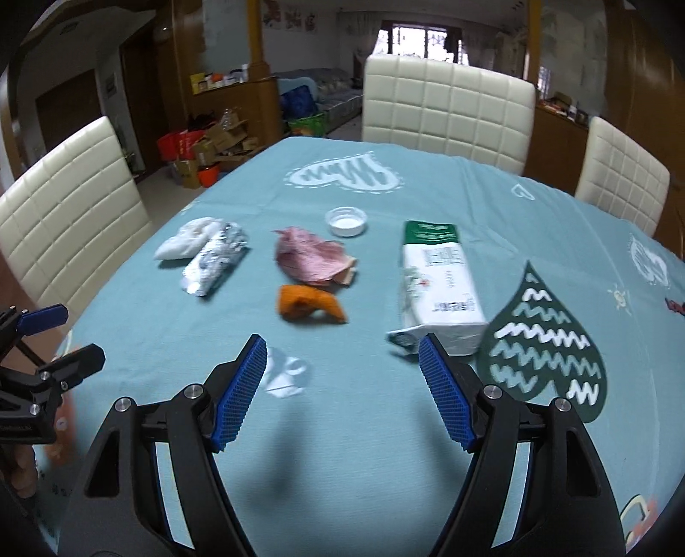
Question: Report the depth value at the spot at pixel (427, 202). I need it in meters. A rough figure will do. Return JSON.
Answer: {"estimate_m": 0.31}

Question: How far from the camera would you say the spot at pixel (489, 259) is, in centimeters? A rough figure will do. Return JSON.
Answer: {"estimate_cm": 23}

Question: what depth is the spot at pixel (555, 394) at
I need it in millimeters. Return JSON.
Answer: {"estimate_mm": 133}

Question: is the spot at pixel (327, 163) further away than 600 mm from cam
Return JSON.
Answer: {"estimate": false}

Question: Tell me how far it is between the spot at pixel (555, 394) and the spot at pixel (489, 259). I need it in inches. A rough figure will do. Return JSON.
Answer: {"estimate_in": 6}

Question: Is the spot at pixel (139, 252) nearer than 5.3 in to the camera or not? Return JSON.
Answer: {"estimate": false}

